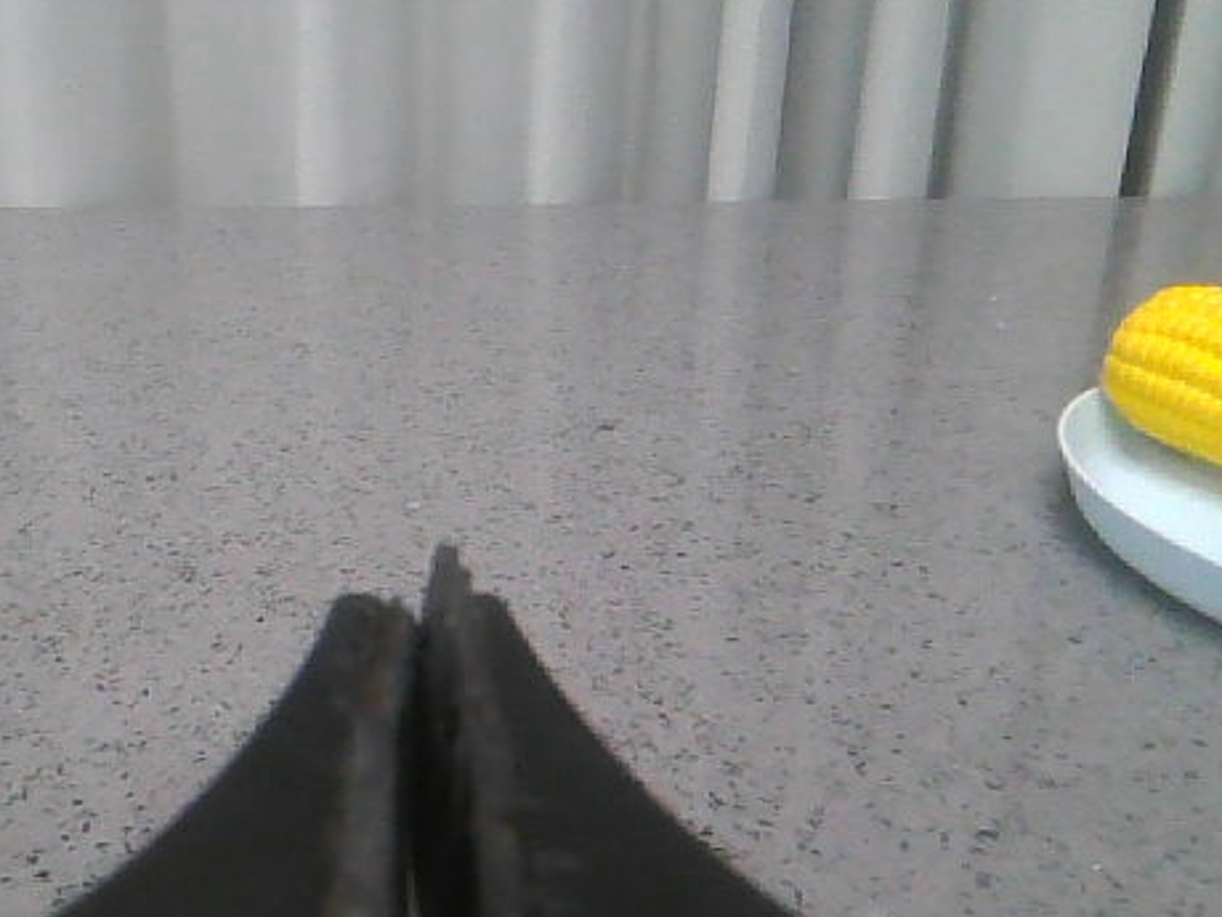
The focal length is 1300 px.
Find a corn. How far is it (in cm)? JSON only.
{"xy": [1186, 376], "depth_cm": 36.9}
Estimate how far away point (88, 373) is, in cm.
47.9
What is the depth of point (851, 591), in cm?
32.8
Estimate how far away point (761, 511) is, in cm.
37.0
